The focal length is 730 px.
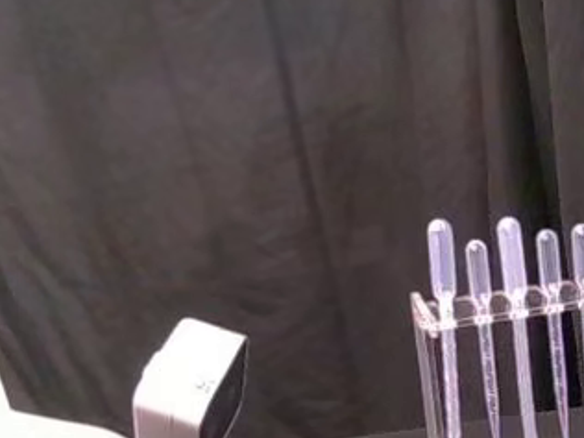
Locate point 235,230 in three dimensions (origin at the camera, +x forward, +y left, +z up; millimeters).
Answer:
(1224, 90, -21)

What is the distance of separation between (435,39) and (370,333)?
46.9 cm

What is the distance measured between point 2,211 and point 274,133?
53.2 cm

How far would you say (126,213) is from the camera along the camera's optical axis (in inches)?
50.42

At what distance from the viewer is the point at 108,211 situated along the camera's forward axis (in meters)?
1.291

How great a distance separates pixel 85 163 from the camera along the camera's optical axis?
4.211 ft

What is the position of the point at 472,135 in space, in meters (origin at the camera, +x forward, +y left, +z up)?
(1.007, -0.250, 0.114)

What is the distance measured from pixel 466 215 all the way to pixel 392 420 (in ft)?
1.300

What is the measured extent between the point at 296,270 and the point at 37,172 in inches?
18.96

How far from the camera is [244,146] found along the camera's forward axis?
3.899ft

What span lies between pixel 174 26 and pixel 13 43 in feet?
0.943

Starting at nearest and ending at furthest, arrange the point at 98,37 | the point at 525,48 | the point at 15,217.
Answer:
1. the point at 525,48
2. the point at 98,37
3. the point at 15,217

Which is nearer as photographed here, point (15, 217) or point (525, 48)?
point (525, 48)

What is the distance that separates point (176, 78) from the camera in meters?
1.201

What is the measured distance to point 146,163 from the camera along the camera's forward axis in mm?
1248

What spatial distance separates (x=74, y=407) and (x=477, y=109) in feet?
3.061

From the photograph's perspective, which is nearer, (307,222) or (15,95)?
(307,222)

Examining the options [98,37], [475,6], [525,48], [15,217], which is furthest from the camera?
[15,217]

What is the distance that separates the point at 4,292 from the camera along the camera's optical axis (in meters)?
1.394

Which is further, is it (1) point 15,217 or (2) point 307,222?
(1) point 15,217

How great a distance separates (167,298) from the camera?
1291 mm

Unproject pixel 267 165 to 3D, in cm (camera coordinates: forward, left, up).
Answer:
(118.3, 3.6, 8.2)

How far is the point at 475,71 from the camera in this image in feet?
3.214
